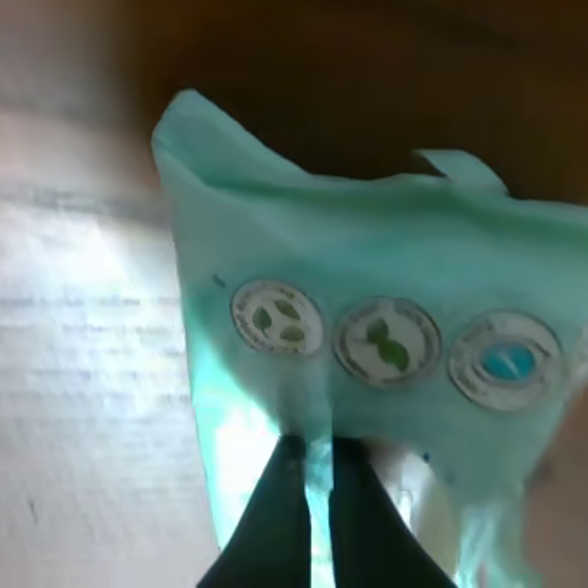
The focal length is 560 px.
Robot, how far up or down in your own frame do you need to shift to line up with the pale green packet at (412, 303) in mm? Leave out the unit. Use signs: + is down.
-27
Would moving the gripper 30 mm in its pointing direction leave it still before the pale green packet at (412, 303)?
no
Tell me the sideways distance I'd have to cover to line up with the pale green packet at (412, 303). Measure in mm. Leave out the unit. Count right as positive.
19
